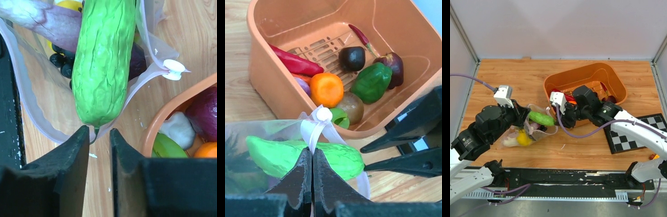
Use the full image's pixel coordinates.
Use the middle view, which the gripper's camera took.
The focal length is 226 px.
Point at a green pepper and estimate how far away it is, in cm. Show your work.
Location: (371, 83)
Edge pixels: (359, 72), (385, 91)
Span in the image = sqrt((385 - 359)^2 + (91 - 72)^2) = 32 px
Actual span: about 7.0 cm
Distance from the camera = focal length * actual span / span in the image = 226 * 7.0 / 32 = 49.4 cm
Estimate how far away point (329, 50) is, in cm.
55.3
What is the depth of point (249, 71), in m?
0.417
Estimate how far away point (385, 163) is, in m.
0.236
